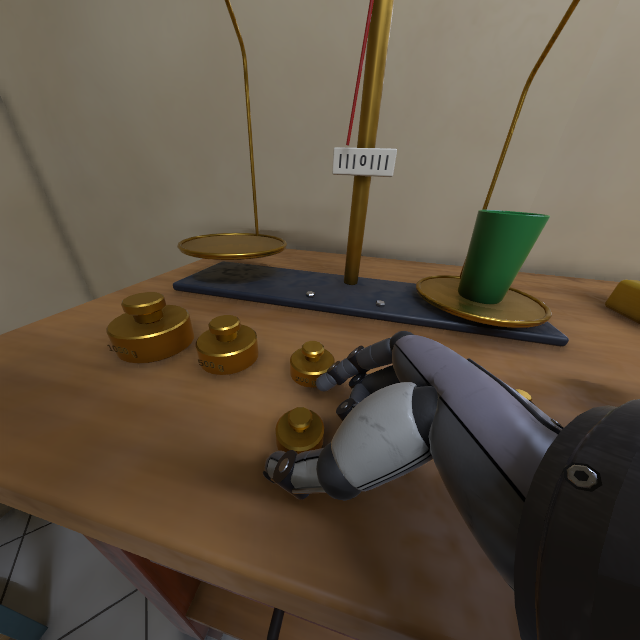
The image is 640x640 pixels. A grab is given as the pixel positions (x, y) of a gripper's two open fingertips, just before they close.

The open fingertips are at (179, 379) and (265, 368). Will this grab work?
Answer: No

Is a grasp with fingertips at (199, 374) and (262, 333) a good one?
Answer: Yes

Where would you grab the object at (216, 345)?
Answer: [[184, 359], [268, 343]]

